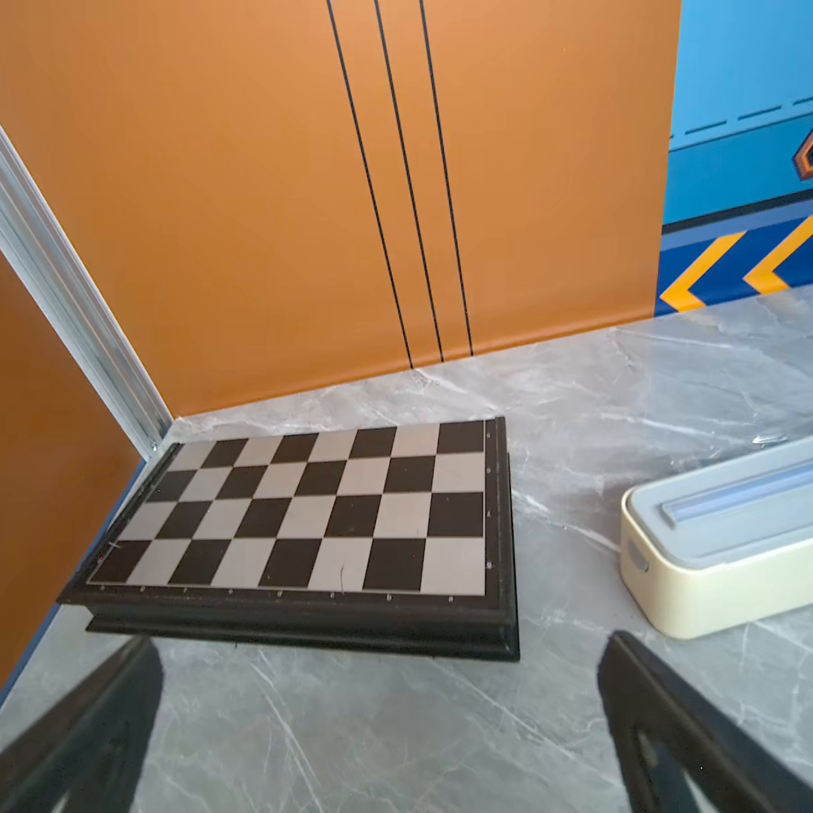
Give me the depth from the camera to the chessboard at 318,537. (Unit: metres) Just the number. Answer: 0.305
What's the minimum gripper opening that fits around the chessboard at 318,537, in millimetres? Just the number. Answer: 162
